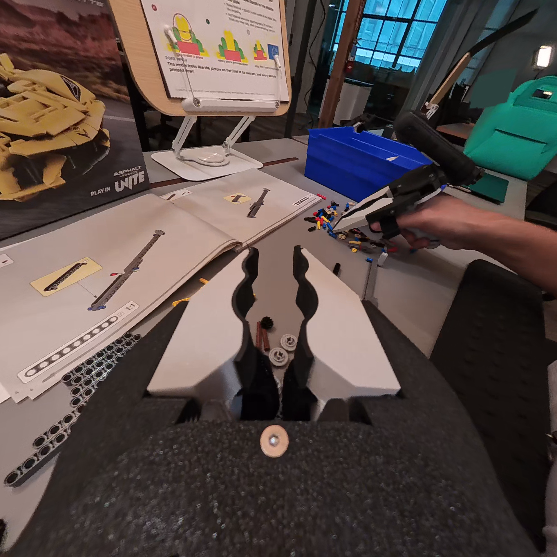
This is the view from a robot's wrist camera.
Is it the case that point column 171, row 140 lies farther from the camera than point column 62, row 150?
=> Yep.
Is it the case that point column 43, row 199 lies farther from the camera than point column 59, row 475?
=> Yep.
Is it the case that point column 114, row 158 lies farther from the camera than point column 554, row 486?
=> Yep.
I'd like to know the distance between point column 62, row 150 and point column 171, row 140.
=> Roughly 2.534 m.
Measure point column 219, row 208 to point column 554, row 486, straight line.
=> Roughly 0.470 m.
